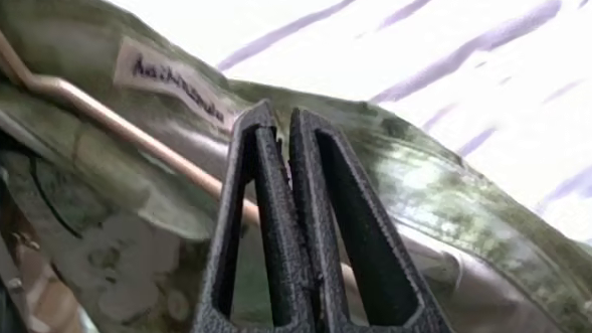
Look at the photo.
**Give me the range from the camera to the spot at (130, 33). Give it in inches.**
7.8 inches.

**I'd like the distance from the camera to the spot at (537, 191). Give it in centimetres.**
I'd estimate 34.4 centimetres.

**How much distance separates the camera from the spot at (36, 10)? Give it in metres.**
Roughly 0.192 metres from the viewpoint.

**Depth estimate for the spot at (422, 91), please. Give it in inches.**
16.5 inches, roughly.

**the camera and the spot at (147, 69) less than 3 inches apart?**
no

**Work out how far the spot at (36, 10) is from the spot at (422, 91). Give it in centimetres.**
Roughly 27.7 centimetres in a straight line.

